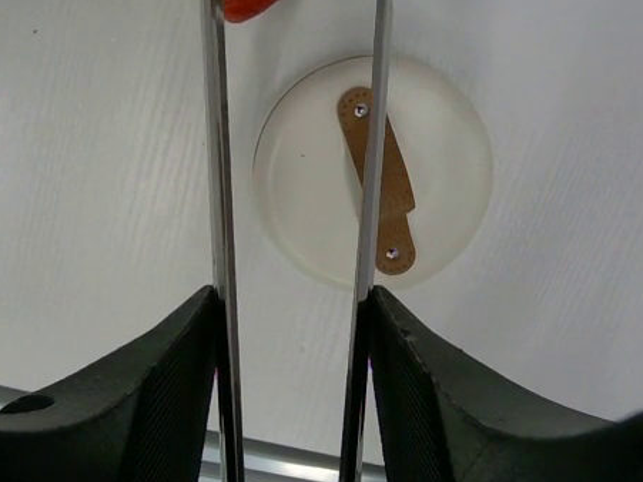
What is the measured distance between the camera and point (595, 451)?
43mm

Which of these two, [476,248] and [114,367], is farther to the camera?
[476,248]

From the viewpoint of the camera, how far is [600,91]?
26.0 centimetres

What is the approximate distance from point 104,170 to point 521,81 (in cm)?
19.5

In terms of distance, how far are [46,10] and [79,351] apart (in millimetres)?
160

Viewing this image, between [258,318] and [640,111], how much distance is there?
8.21 inches

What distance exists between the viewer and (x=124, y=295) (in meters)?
0.27

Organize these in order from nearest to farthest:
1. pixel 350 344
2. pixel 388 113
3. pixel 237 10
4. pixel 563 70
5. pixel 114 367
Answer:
pixel 114 367, pixel 237 10, pixel 388 113, pixel 563 70, pixel 350 344

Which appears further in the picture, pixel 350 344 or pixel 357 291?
pixel 350 344

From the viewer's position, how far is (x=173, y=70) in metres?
0.24

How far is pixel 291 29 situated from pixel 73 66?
0.316ft

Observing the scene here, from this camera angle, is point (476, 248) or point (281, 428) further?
point (281, 428)

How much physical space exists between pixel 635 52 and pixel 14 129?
0.930 ft

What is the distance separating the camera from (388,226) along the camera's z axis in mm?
238

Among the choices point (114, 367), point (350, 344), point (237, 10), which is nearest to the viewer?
point (114, 367)

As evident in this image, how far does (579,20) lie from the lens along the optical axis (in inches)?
9.80

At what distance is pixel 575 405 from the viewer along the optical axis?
1.024 feet

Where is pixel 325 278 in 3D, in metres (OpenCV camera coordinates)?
(0.002, 0.017, 0.257)

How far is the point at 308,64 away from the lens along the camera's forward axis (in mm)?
244

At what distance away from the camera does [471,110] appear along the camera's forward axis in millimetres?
241

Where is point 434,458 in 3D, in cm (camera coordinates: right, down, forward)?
(1.6, 3.1, 8.2)

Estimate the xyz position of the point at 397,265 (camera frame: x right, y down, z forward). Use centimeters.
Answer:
(3.3, 1.1, 24.8)
